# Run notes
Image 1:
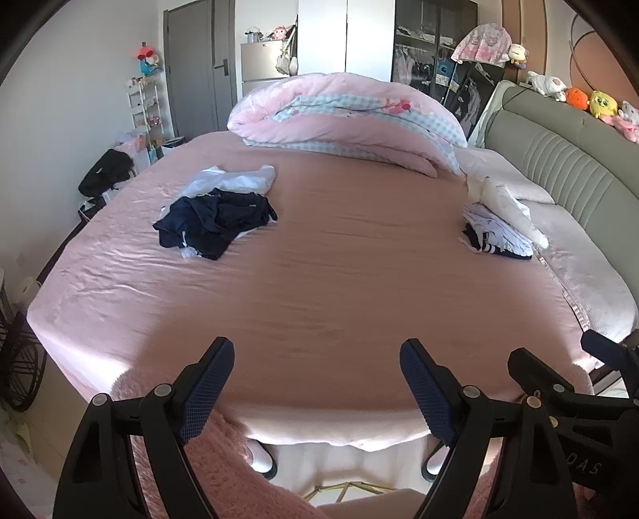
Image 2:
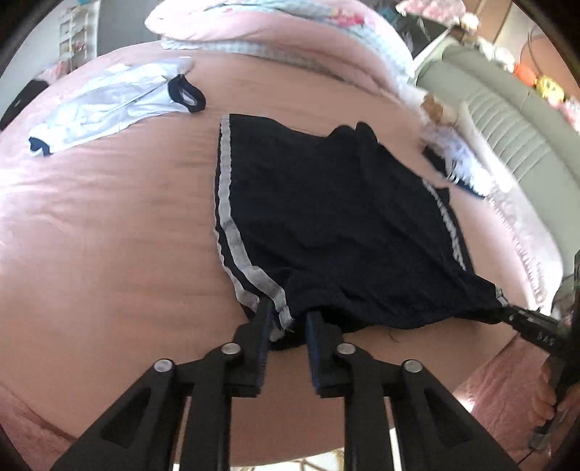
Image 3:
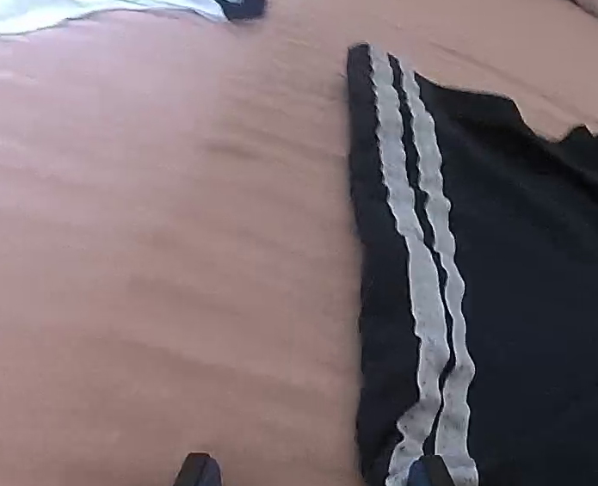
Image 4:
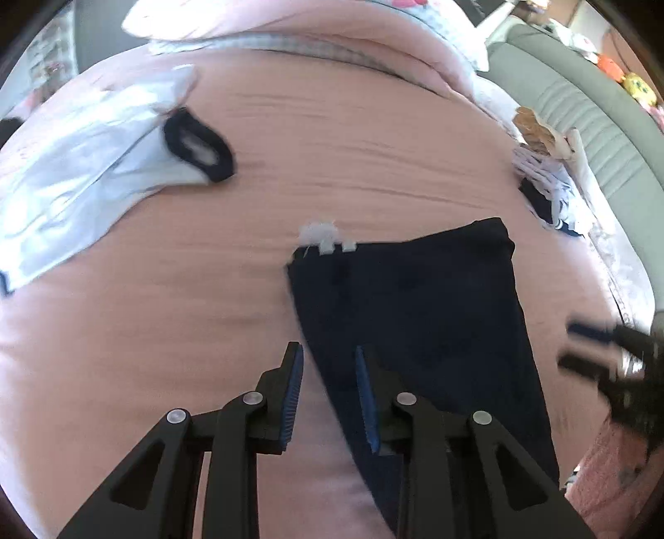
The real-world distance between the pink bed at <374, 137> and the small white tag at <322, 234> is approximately 18 centimeters.
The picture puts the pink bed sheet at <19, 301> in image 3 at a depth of 14 centimeters.
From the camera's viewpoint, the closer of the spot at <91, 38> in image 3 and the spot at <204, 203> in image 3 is the spot at <204, 203> in image 3.
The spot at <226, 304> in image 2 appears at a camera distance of 14 centimeters.
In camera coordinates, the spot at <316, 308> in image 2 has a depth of 12 centimeters.
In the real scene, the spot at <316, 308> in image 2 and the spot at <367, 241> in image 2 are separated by 10 centimeters, point to point.
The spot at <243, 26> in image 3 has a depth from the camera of 29 centimeters.
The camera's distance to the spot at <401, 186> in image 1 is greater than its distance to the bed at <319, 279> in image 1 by 29 centimeters.
